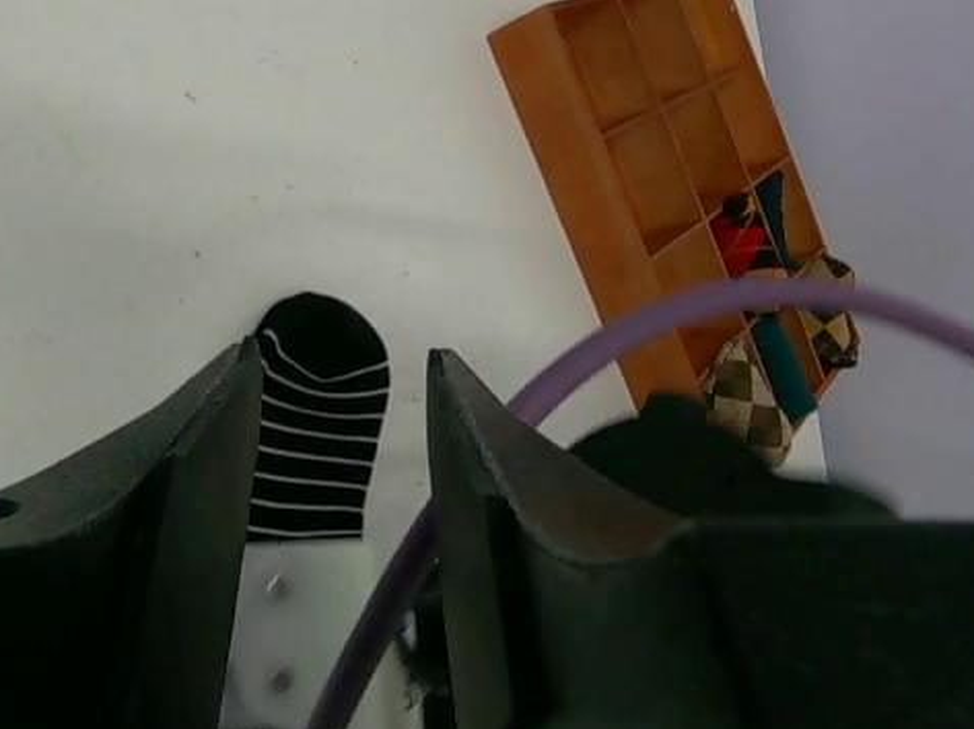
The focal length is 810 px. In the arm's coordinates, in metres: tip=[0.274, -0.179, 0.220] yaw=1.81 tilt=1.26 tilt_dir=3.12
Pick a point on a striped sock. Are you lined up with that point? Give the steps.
Striped sock: pixel (324, 355)
Going straight down, the gripper lands at: (15, 426)
Offset right in the picture: about 0.136 m
Offset up in the picture: about 0.043 m
Picture right, in the arm's axes = (cos(yaw), sin(yaw)) = (cos(1.81), sin(1.81)) = (-0.237, 0.972)
Picture up, in the arm's axes = (-sin(yaw), cos(yaw)) = (-0.972, -0.237)
Move = offset right * picture right + offset up * picture up = 0.136 * (-0.237, 0.972) + 0.043 * (-0.972, -0.237) = (-0.074, 0.122) m
Goal = tip + move = (0.274, -0.179) + (-0.074, 0.122) = (0.200, -0.057) m
Distance to move = sqrt((-0.074)^2 + 0.122^2) = 0.143 m
Lined up (within 0.02 m)? 0.143 >= 0.02, so no
